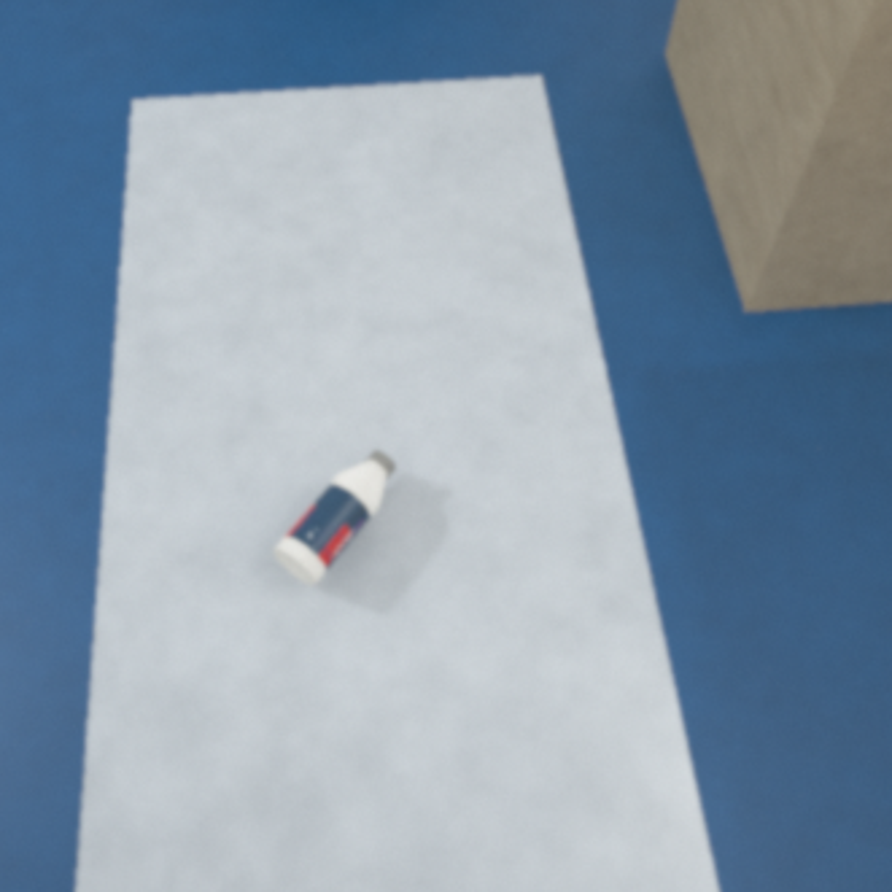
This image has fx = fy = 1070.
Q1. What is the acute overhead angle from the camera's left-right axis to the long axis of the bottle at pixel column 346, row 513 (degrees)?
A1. 55°

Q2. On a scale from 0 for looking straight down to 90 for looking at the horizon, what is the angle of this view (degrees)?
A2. 31°

